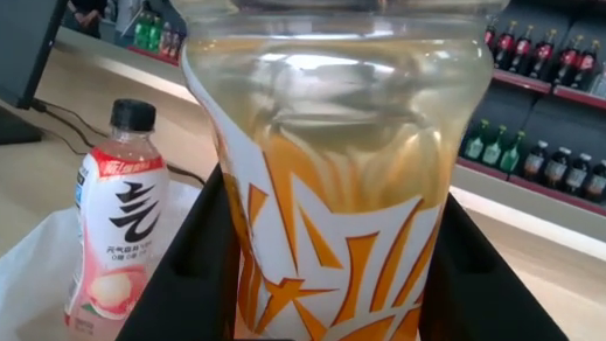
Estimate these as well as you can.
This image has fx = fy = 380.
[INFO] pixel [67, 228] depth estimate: 33.5 centimetres.
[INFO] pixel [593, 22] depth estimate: 172.1 centimetres.
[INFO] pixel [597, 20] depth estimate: 171.4 centimetres.
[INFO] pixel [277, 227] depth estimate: 7.8 centimetres.
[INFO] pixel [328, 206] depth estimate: 7.5 centimetres.
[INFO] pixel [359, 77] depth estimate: 6.8 centimetres.
